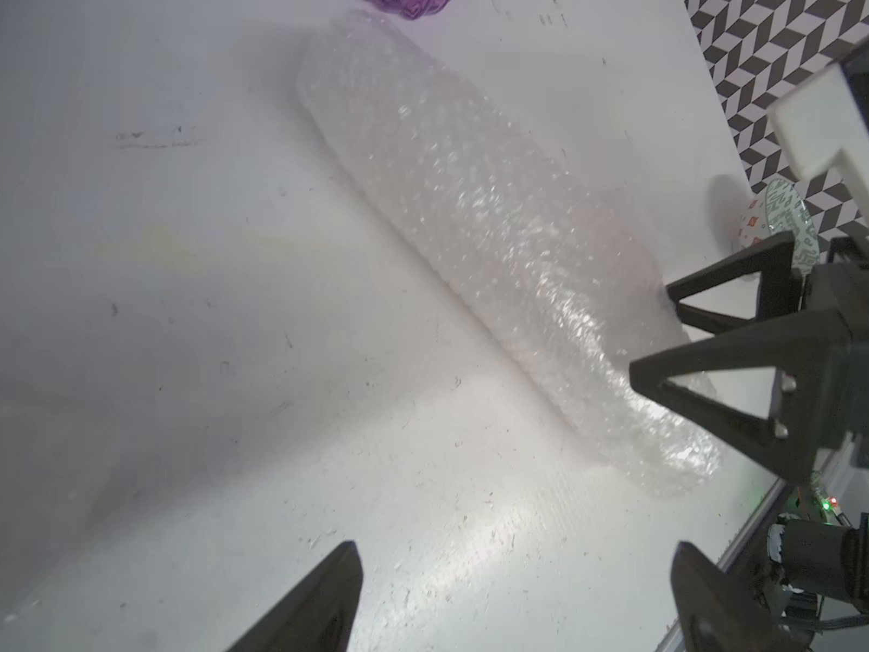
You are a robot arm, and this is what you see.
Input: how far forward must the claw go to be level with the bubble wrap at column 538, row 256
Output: 13.6 cm
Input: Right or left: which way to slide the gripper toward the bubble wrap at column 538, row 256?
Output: right
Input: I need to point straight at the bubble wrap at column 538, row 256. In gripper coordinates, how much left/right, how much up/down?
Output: right 3.2 cm / up 3.3 cm
